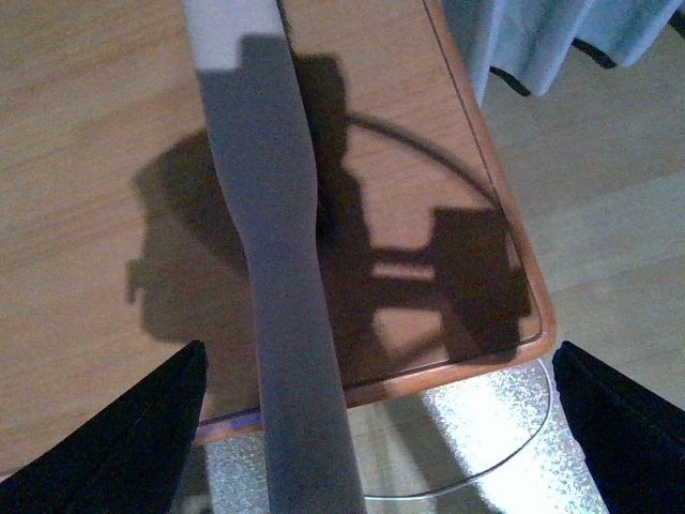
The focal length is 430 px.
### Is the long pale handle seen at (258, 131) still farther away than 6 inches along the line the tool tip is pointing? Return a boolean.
false

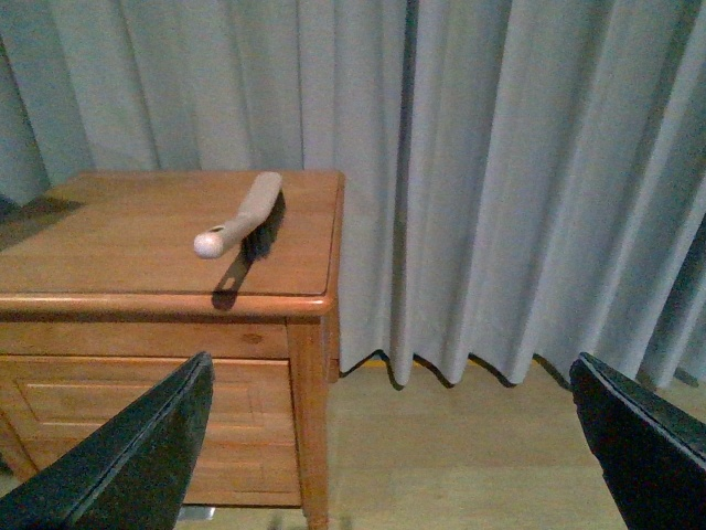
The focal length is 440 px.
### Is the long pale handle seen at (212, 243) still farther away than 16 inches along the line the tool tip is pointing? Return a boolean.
false

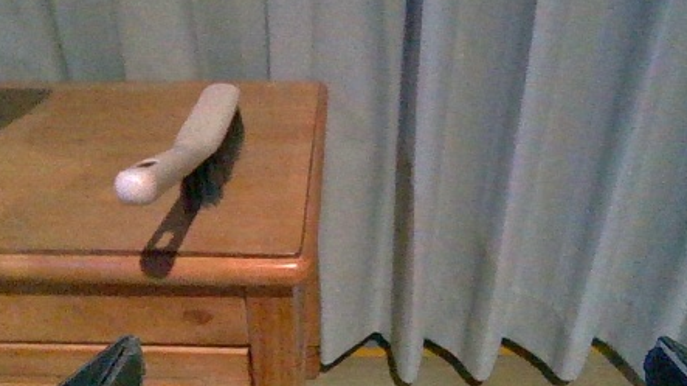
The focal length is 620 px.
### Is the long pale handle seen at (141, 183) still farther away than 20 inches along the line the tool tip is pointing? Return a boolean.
false

